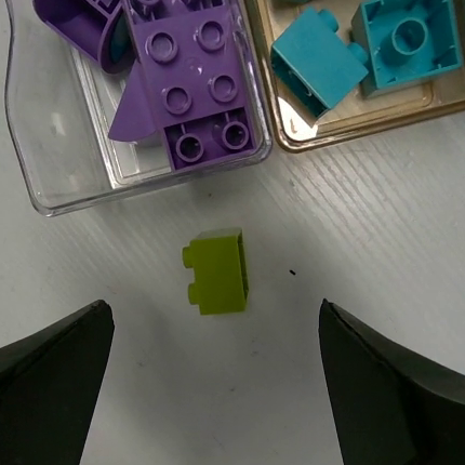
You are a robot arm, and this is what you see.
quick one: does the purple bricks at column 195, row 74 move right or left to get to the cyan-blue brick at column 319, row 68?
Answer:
right
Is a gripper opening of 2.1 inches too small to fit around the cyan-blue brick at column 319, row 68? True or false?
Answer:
false
